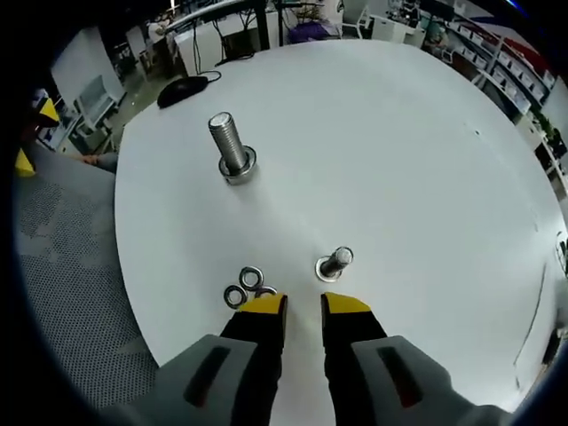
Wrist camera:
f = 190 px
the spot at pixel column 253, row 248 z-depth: 14.4 centimetres
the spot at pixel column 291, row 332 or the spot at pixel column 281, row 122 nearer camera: the spot at pixel column 291, row 332
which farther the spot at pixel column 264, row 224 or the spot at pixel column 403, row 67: the spot at pixel column 403, row 67
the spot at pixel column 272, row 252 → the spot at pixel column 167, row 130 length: 25.7 centimetres
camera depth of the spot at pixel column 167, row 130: 22.3 centimetres
